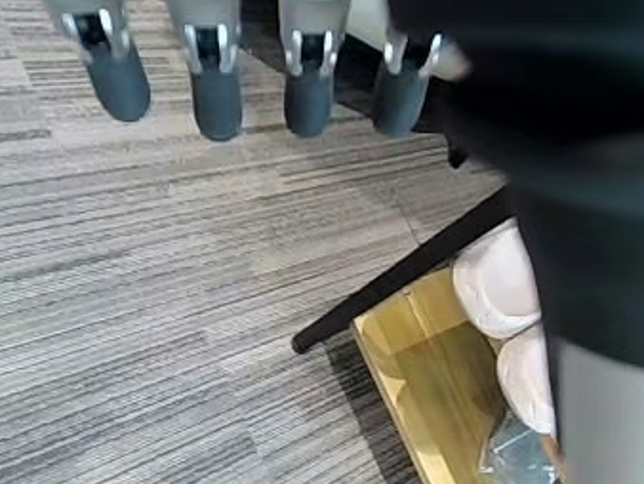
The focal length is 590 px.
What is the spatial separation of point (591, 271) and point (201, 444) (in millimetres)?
633

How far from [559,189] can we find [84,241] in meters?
0.690

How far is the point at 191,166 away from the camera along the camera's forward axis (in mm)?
815

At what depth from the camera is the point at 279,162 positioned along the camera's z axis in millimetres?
903

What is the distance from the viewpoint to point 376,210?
96.0 centimetres

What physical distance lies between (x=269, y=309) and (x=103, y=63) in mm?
646

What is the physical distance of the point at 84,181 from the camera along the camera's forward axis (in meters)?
0.722

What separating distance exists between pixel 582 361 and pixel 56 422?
60.7cm

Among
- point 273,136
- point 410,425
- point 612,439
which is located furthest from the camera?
point 273,136

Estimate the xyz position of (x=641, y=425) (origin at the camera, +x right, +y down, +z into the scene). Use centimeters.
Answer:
(3.9, 2.3, 7.5)

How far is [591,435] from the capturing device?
0.081m

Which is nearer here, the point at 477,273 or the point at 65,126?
the point at 477,273

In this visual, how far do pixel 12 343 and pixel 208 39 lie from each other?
21.84 inches

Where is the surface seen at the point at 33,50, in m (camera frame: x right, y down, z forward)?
(-0.371, -0.243, 0.778)

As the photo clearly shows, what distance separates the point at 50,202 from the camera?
0.686 m

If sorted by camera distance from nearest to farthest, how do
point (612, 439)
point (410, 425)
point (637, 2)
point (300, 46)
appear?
1. point (637, 2)
2. point (612, 439)
3. point (300, 46)
4. point (410, 425)

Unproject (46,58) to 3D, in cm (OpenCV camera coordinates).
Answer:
(-35.6, -23.5, 78.2)

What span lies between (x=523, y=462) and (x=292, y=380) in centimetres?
28.7

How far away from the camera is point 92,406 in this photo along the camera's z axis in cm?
59.9

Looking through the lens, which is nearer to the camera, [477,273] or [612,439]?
[612,439]

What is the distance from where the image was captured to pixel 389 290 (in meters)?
0.597

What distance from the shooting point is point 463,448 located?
681 mm

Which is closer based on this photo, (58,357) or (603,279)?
(603,279)
